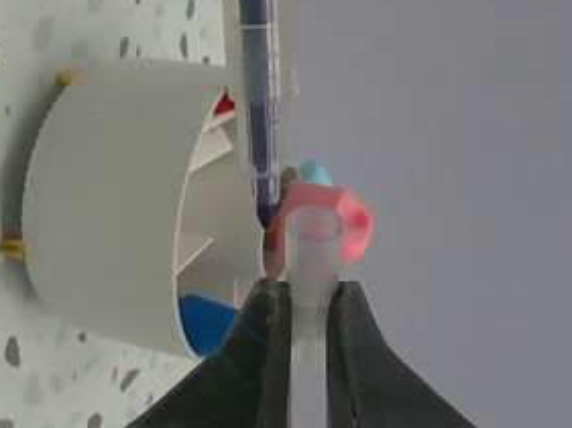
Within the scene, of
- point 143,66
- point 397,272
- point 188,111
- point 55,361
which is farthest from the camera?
point 397,272

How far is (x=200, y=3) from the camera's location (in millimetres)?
555

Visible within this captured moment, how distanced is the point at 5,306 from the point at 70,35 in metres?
0.140

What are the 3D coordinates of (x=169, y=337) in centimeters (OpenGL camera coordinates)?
(-5.3, -5.6, -37.1)

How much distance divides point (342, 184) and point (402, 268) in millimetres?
86

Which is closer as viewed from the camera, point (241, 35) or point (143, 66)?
point (241, 35)

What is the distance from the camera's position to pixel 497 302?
65.2cm

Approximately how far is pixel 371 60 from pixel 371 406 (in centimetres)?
55.7

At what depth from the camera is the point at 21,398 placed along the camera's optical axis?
42.5 cm

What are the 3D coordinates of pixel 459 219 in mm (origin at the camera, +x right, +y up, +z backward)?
(139, -4, -639)

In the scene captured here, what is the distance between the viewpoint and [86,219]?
35.8 centimetres

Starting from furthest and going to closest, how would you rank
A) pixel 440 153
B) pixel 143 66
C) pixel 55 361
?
pixel 440 153, pixel 55 361, pixel 143 66

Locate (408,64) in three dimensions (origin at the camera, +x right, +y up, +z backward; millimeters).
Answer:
(95, 116, -614)

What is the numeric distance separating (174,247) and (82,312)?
0.074 metres

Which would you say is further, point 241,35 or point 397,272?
point 397,272

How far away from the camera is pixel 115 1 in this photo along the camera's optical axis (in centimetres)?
44.6

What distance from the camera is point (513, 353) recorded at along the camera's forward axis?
66.1 cm

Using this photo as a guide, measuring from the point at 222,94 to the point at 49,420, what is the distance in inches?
8.64

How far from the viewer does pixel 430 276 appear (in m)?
0.664

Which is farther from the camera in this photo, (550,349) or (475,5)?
(550,349)

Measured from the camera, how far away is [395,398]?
3.52 inches

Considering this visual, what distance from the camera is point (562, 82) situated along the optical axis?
58.2cm

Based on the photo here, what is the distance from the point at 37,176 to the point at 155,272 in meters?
0.073
